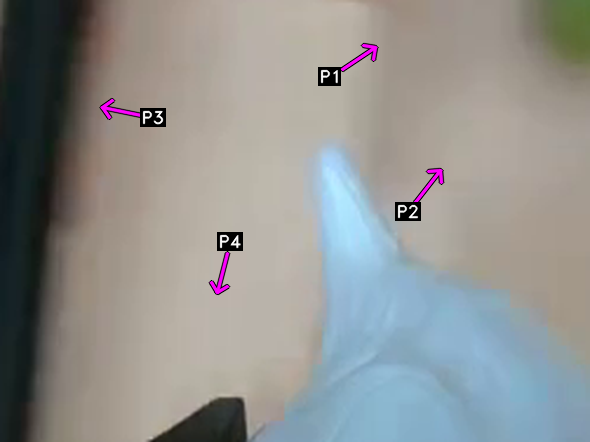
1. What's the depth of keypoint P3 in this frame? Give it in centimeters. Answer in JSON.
{"result_cm": 25.8}
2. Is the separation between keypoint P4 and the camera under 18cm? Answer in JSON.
{"result": false}
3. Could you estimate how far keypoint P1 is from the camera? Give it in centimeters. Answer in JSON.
{"result_cm": 23.4}
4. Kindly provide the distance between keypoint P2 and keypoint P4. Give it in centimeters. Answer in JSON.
{"result_cm": 8.1}
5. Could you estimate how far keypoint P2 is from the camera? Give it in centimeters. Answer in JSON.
{"result_cm": 22.8}
